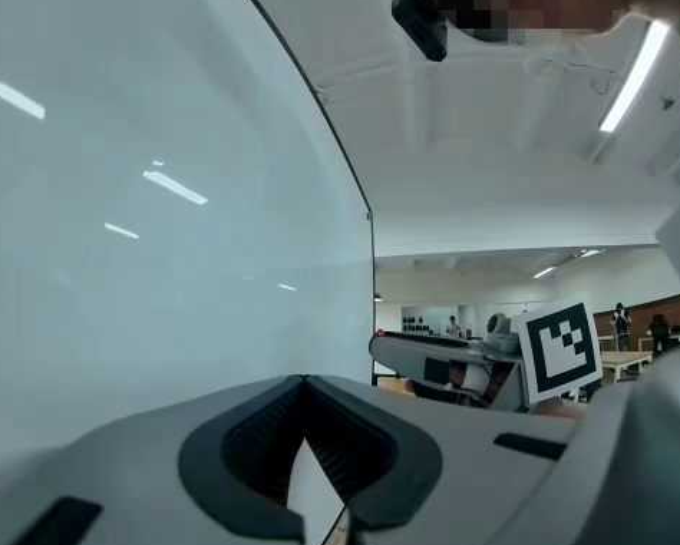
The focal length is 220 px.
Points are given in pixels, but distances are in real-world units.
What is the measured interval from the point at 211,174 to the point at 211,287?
82mm

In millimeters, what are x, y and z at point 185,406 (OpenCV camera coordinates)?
(-55, 51, 60)

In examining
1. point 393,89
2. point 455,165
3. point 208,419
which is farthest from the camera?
point 455,165

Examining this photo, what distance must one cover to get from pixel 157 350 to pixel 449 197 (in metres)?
2.722

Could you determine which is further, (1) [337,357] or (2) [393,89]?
(2) [393,89]

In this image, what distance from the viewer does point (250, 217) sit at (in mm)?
171

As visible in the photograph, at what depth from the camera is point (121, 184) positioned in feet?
0.234

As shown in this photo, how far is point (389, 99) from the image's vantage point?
1525mm

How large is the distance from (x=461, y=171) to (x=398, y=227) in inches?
37.86

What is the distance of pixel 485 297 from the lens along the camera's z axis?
5.388m

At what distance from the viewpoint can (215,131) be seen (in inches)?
5.13

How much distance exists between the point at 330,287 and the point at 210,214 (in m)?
0.240

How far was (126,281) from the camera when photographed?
76 millimetres

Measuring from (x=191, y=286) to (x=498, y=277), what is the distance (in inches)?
267.83

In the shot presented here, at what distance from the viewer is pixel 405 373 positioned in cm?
18.2

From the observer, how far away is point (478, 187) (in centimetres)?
215.4

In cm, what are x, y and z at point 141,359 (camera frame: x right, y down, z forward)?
(-10.0, 4.6, 8.0)

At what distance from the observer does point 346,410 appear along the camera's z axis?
76mm

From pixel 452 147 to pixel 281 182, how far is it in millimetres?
2658

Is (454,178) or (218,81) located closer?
(218,81)

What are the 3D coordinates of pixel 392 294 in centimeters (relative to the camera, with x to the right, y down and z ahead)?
(150.4, 63.6, 617.9)

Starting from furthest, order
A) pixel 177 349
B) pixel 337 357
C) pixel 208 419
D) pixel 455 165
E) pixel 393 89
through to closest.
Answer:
1. pixel 455 165
2. pixel 393 89
3. pixel 337 357
4. pixel 177 349
5. pixel 208 419

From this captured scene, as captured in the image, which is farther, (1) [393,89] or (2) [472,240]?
(2) [472,240]
